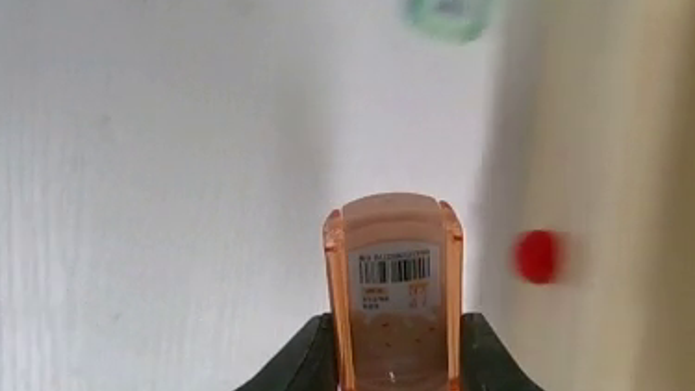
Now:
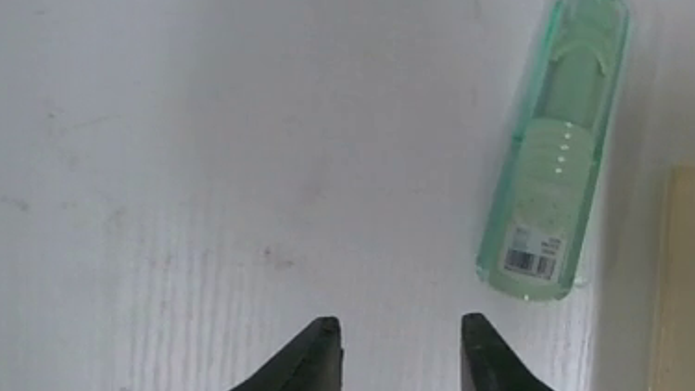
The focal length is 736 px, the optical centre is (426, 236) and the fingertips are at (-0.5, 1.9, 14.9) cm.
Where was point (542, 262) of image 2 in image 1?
[460, 5]
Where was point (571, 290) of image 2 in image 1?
[482, 33]
